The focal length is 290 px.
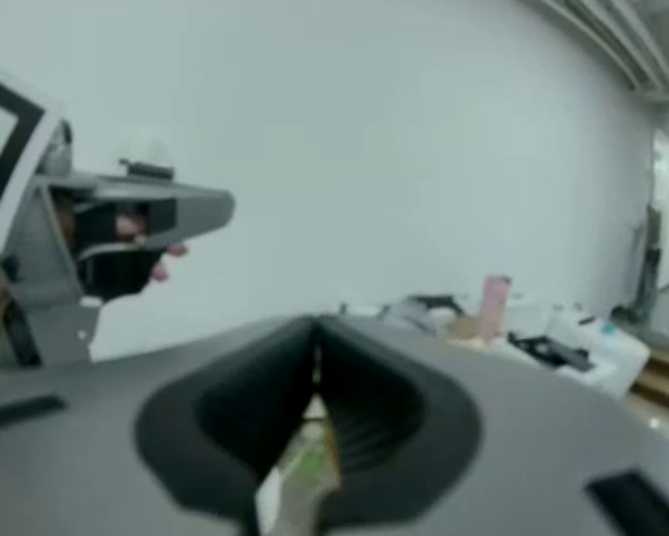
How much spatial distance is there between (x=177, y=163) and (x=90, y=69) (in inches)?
20.00

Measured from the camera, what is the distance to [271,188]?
3.218 ft

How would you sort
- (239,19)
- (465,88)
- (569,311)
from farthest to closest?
(569,311) > (465,88) > (239,19)

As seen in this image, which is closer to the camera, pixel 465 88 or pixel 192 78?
pixel 192 78

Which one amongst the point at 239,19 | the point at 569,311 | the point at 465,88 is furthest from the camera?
the point at 569,311

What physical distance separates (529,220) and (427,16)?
1.239 meters

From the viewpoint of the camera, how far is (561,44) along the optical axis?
1.279 metres

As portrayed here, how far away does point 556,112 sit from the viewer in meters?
1.367

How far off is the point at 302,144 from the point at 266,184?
0.201 metres

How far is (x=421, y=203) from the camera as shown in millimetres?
1194

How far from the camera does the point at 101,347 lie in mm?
966

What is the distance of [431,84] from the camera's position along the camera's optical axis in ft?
3.462

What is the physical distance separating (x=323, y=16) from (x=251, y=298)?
3.813 ft

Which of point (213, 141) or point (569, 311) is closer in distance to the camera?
point (213, 141)

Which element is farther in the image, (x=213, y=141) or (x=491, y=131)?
(x=491, y=131)

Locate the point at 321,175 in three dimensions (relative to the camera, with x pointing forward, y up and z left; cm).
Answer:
(102.2, 34.3, 4.8)

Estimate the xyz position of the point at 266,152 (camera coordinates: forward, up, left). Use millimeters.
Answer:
(935, 404, 245)

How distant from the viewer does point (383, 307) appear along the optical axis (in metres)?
1.162

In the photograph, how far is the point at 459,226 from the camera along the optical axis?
4.243ft

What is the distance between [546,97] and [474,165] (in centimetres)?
81.7

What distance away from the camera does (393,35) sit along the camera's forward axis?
0.936m

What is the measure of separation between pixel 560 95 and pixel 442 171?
1.185 meters

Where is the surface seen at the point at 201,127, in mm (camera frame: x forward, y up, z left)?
(840, 466, 468)
